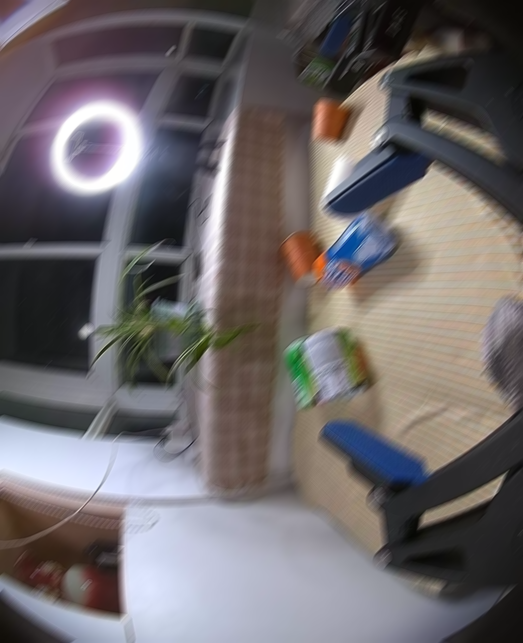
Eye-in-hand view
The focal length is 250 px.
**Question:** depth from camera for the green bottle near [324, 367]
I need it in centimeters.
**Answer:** 32.2

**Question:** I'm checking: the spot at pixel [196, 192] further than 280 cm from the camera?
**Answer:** no

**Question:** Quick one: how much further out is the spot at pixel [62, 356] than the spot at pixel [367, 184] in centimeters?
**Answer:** 88.7

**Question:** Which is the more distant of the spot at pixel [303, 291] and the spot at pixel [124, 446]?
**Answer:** spot at pixel [124, 446]

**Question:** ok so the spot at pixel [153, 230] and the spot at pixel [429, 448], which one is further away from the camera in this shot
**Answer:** spot at pixel [153, 230]

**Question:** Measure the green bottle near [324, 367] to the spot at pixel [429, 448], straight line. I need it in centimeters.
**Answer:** 18.2

